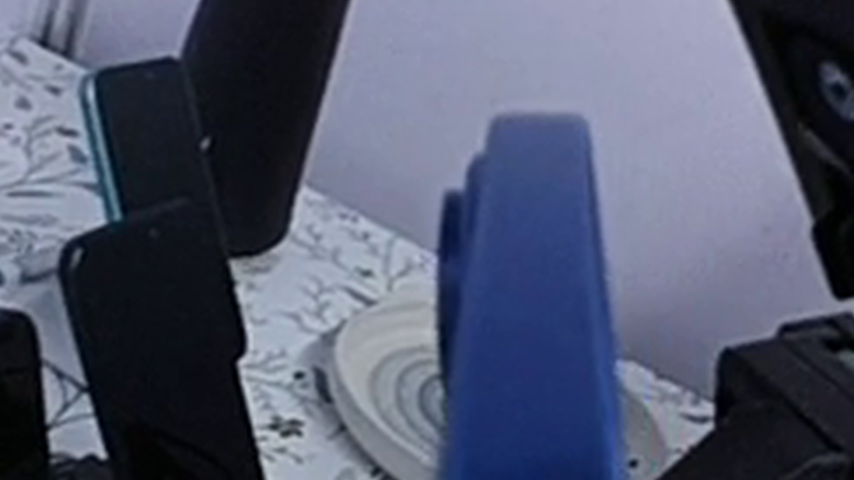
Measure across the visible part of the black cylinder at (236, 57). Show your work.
Actual size ≈ 8.3 cm
Endpoints: (183, 43), (325, 82)
Size in the image = sqrt((325 - 183)^2 + (82 - 43)^2) = 147 px
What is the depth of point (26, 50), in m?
0.853
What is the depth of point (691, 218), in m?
0.785
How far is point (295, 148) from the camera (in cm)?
67.2
